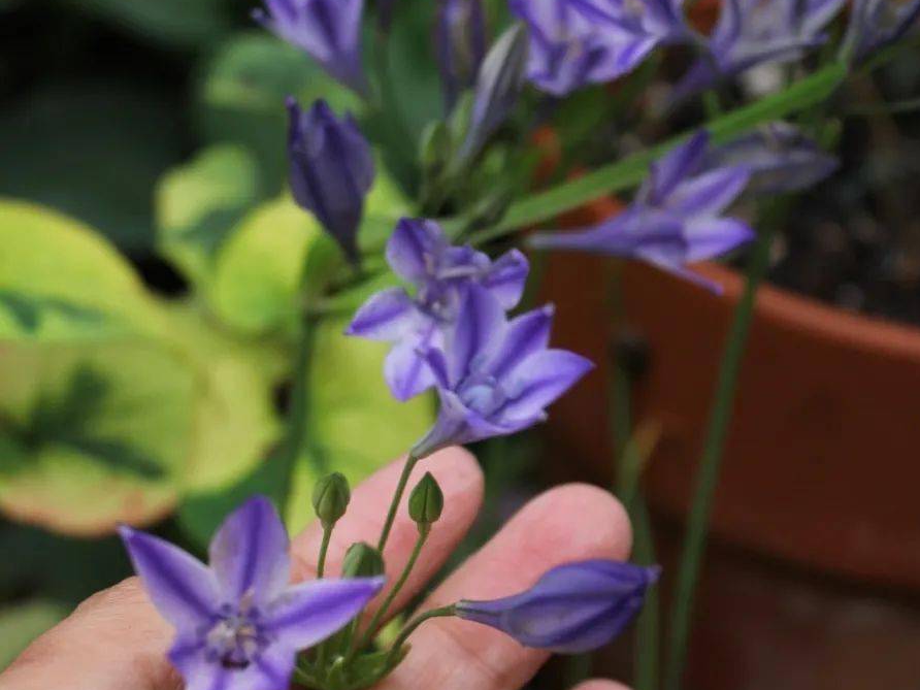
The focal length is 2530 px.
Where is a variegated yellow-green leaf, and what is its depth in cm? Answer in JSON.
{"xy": [351, 417], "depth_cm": 61.6}
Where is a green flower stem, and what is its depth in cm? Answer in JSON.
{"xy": [709, 479], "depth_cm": 54.4}
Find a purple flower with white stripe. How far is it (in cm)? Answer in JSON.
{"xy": [237, 617], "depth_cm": 43.9}
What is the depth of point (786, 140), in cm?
49.1
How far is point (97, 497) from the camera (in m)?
0.60
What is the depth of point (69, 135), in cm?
81.7
